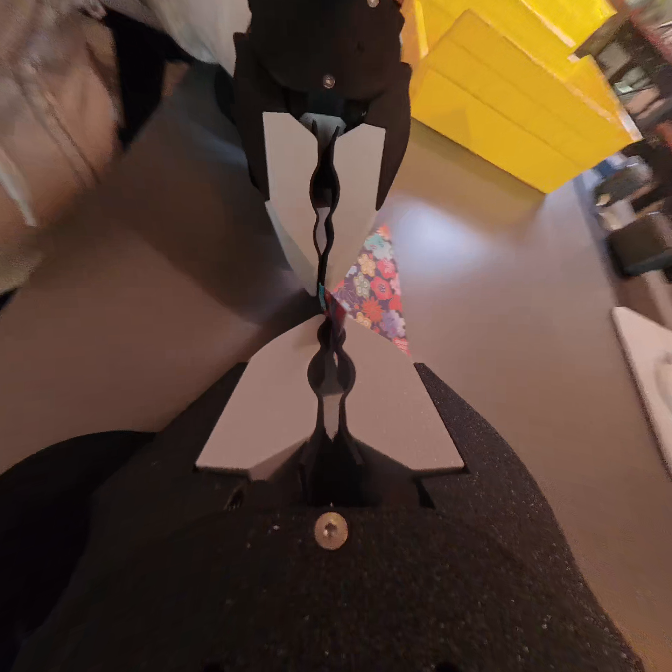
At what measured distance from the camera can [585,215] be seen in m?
0.47

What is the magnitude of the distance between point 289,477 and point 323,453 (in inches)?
3.89

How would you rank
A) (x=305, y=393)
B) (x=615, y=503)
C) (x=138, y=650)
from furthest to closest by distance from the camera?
1. (x=615, y=503)
2. (x=305, y=393)
3. (x=138, y=650)

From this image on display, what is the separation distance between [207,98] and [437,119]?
274 mm

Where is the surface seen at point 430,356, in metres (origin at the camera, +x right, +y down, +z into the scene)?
(0.075, 0.016, 0.224)

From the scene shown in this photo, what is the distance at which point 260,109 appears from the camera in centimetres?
13.7

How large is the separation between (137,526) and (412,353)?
7.58 inches

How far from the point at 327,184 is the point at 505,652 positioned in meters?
0.20

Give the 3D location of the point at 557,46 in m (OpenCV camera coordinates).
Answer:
(0.333, -0.435, 0.424)

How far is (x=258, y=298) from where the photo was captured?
0.18m

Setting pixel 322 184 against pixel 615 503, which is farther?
pixel 615 503

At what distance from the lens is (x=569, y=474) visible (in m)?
0.23

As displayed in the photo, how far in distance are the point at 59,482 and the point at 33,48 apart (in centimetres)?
21.3

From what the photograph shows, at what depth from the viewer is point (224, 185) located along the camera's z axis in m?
0.21

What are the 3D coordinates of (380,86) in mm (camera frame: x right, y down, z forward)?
(22, -124, 140)

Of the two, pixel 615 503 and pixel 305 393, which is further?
pixel 615 503

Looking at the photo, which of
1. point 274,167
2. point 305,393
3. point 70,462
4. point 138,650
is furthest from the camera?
point 274,167

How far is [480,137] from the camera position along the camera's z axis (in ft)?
1.21

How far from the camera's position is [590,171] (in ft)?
1.86

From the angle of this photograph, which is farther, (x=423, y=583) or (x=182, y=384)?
(x=182, y=384)

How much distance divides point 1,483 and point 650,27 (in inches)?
127.87

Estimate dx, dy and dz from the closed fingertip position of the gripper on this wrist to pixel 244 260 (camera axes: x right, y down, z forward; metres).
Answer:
(-0.060, -0.043, 0.046)

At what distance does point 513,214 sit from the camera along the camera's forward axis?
370 millimetres

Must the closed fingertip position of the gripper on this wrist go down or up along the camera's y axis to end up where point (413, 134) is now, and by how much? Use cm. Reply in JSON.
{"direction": "up", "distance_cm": 23.7}

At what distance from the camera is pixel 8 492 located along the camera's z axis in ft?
0.33

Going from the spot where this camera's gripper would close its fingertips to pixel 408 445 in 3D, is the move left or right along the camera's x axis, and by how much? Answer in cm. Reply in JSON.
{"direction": "right", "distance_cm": 1.9}

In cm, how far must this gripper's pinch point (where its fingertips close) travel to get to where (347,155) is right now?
8.7
